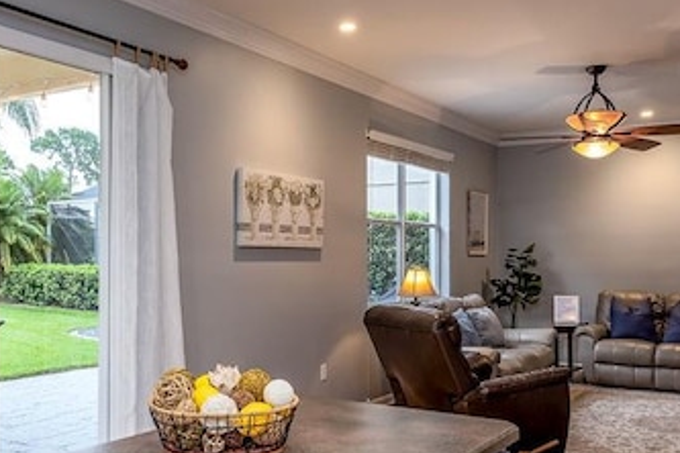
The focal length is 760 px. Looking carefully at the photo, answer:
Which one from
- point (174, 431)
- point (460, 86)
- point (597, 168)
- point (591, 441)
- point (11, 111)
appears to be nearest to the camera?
point (174, 431)

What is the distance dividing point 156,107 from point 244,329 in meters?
1.48

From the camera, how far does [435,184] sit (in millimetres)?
7761

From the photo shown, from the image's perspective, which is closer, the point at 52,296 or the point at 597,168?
the point at 52,296

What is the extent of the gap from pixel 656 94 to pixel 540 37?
7.32 feet

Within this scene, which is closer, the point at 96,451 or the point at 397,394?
the point at 96,451

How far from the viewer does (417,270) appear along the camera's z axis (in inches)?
244

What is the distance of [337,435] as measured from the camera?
1.69 meters

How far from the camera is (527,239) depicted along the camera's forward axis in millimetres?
8884

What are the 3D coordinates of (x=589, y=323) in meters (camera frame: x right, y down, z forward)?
(2.62, 1.04, 8.13)

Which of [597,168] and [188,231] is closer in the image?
[188,231]

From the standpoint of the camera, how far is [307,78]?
539 cm

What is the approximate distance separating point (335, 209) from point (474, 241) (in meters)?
3.04

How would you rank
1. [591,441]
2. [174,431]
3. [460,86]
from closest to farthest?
1. [174,431]
2. [591,441]
3. [460,86]

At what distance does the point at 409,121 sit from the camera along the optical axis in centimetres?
695

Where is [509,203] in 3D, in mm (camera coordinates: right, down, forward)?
(1957, -257, 8994)

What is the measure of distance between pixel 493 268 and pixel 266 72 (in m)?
4.72

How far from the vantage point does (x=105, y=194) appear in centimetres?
382

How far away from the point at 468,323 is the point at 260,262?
2.42 metres

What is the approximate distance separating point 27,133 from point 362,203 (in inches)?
119

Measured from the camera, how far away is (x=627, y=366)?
24.0ft

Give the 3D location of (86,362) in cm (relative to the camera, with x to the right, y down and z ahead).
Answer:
(-129, 69, 377)

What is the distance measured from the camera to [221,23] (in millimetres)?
4538
